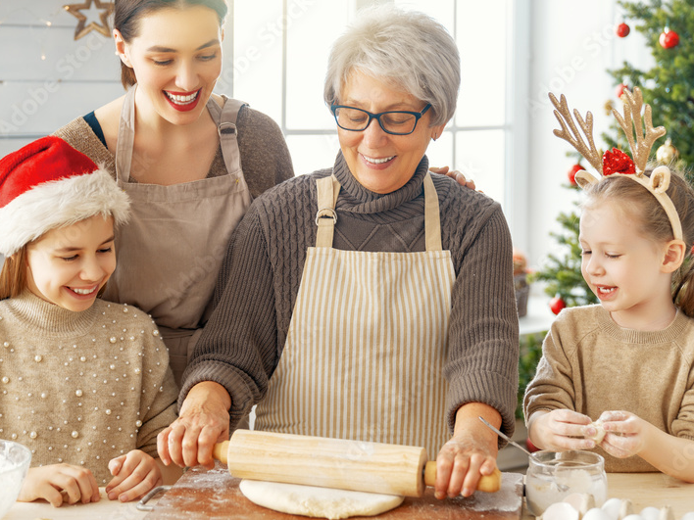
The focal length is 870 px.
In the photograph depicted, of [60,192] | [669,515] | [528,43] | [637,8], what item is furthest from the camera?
[528,43]

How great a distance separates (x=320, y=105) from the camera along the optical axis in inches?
135

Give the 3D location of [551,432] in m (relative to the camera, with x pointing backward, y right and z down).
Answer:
(-1.37, 0.32, 0.27)

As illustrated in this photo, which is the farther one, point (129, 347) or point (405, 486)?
point (129, 347)

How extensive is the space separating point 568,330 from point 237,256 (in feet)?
2.07

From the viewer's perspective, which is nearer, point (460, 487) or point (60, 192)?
point (460, 487)

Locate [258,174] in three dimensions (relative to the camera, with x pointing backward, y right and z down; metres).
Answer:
(-1.80, -0.18, -0.18)

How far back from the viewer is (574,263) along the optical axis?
118 inches

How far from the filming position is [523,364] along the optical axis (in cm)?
306

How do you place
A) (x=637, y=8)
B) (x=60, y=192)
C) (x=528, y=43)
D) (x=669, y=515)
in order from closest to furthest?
(x=669, y=515), (x=60, y=192), (x=637, y=8), (x=528, y=43)

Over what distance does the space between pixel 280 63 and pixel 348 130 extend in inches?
74.9

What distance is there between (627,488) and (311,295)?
60 centimetres

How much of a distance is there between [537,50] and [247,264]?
267 cm

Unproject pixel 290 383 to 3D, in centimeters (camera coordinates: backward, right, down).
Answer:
(-154, -10, 22)

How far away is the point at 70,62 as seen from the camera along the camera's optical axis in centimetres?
278

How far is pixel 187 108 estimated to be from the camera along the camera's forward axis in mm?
1634

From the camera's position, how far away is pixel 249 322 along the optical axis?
1.53 meters

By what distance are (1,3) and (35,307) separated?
58.3 inches

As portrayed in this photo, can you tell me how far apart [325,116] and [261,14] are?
0.48m

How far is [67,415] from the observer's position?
5.05ft

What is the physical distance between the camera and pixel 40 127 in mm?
2775

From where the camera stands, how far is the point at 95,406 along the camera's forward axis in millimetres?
1553

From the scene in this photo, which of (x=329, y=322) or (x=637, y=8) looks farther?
(x=637, y=8)
